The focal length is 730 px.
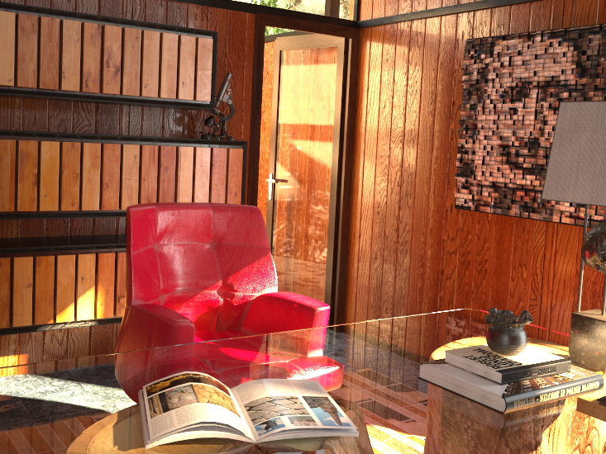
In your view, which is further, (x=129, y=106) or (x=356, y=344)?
(x=129, y=106)

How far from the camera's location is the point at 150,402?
5.13 ft

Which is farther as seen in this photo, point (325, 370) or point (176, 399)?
point (325, 370)

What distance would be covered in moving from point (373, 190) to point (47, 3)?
2.09 meters

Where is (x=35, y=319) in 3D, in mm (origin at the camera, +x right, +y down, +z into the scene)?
(-1197, 412, 3303)

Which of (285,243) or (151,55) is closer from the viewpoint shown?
(151,55)

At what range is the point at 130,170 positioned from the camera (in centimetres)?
346

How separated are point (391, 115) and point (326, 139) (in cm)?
56

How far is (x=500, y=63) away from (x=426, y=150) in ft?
2.32

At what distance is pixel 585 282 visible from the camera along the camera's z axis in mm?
3252

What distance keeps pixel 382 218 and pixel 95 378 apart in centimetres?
282

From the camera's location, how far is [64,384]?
1710mm

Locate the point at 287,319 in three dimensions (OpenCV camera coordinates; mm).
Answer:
(-56, 329, 2639)

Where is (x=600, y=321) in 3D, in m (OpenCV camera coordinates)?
(0.81, 0.26, 2.02)

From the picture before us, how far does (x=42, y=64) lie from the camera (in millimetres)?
3172

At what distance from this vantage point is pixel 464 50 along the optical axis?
3794mm

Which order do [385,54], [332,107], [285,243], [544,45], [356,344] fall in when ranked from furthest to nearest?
[285,243] → [332,107] → [385,54] → [544,45] → [356,344]

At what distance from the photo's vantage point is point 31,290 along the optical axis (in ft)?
10.7

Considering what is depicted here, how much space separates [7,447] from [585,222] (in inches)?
63.3

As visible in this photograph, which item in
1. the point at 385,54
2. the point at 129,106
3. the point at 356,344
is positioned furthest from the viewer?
the point at 385,54

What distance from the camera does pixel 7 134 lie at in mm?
3158

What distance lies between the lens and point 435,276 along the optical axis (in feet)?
13.2

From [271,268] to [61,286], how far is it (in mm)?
1104
